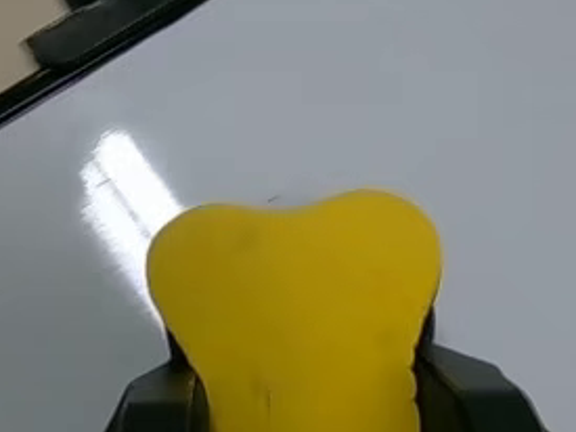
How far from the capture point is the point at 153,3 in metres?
0.120

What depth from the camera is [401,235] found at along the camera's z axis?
0.103 m

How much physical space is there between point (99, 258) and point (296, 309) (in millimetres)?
34

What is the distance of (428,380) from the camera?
3.55 inches

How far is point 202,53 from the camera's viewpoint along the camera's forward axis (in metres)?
0.131

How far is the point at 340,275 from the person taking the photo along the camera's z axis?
100mm

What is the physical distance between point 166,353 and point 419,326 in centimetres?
3.5

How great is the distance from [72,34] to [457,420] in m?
0.078

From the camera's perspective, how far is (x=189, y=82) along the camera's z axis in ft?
0.422

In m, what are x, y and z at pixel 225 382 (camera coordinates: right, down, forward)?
(-0.007, 0.019, 0.093)

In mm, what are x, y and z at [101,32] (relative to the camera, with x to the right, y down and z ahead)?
(-27, -26, 120)

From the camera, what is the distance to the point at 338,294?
0.324ft

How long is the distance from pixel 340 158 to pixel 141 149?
30 mm

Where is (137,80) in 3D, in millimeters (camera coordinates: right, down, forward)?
(-23, -21, 128)

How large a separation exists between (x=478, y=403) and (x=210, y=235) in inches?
1.53

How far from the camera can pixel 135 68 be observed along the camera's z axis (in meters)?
0.129

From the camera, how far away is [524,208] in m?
0.122

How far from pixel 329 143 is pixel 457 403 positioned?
2.13 inches
